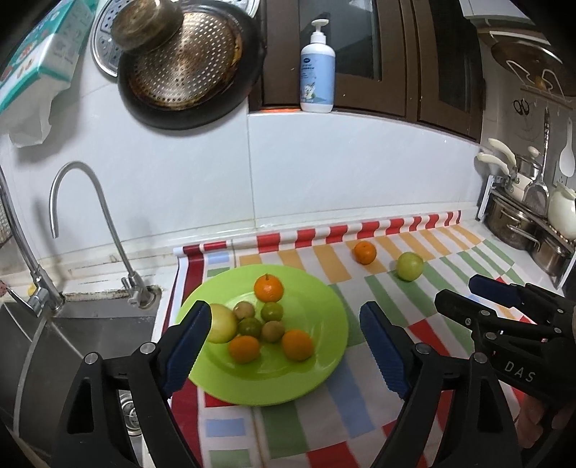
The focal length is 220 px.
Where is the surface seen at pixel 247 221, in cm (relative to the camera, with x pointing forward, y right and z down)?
(40.0, -7.0, -4.2)

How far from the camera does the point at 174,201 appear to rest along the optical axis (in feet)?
1.13

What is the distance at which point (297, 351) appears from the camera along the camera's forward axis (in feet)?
0.71

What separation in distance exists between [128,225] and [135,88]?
249mm

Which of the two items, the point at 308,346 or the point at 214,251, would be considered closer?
the point at 308,346

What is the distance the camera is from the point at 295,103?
35.7 centimetres

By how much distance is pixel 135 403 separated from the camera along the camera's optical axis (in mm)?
42

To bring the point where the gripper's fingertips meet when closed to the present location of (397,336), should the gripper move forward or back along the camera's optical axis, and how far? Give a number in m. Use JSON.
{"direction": "back", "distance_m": 0.052}

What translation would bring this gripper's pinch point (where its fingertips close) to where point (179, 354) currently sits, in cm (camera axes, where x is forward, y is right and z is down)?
(-5.7, -4.2, 0.9)

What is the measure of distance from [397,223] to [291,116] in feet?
1.04

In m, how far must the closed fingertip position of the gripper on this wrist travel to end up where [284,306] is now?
0.18

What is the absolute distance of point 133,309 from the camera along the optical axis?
307 millimetres

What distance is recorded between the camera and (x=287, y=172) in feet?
1.20

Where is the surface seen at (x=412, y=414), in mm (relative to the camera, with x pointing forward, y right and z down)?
(41, 36, 48)

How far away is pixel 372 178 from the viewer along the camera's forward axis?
40.8 cm

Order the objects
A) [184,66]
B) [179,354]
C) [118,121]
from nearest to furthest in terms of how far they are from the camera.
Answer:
[179,354], [184,66], [118,121]

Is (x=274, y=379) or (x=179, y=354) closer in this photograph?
(x=179, y=354)

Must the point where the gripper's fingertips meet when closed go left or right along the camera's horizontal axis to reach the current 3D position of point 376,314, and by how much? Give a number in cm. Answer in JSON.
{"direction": "right", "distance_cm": 4.4}

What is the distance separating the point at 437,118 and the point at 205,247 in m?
0.65

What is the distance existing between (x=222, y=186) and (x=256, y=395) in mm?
311

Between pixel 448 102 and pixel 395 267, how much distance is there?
0.51 metres

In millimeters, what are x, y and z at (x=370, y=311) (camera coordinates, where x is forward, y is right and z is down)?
(100, 42, 33)

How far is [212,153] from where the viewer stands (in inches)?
12.55

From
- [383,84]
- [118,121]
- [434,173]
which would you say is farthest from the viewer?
[434,173]

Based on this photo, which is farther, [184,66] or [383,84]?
[383,84]

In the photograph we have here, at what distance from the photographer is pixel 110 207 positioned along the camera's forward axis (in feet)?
1.02

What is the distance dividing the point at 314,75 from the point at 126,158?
0.34 metres
